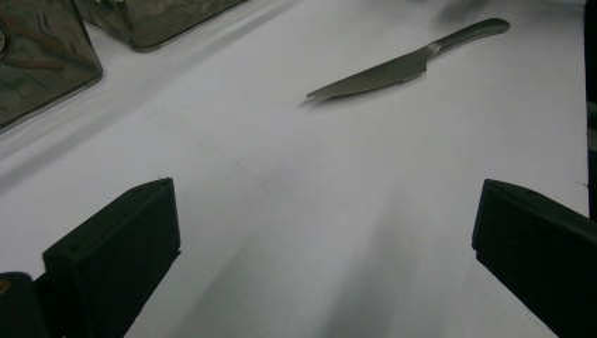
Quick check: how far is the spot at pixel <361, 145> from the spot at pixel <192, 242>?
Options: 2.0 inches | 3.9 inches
3.9 inches
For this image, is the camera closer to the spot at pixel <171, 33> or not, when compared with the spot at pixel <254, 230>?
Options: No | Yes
No
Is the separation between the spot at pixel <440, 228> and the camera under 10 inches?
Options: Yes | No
Yes
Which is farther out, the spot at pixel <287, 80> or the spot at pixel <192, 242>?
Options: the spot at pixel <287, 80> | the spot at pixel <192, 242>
the spot at pixel <287, 80>
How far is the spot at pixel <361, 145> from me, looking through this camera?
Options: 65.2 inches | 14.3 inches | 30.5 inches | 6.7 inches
6.7 inches
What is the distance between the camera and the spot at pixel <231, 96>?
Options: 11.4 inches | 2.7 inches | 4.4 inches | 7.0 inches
7.0 inches
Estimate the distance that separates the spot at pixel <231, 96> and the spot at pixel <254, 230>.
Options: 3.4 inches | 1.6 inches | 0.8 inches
3.4 inches
